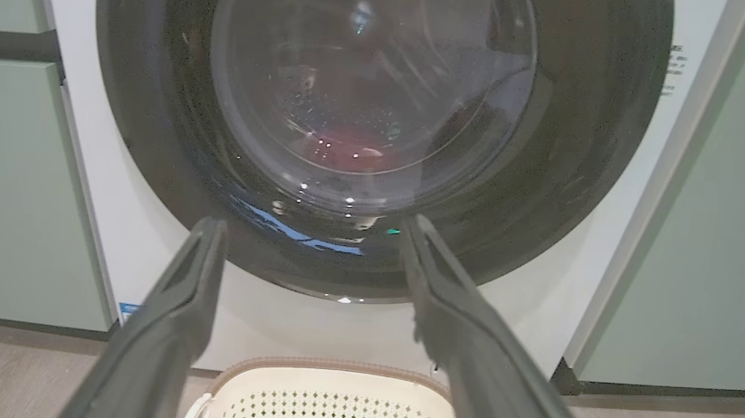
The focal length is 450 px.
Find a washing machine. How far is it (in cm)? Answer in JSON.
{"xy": [377, 42], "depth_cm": 42.4}
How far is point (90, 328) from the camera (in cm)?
63.4
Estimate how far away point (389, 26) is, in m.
0.414
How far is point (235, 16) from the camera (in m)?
0.418
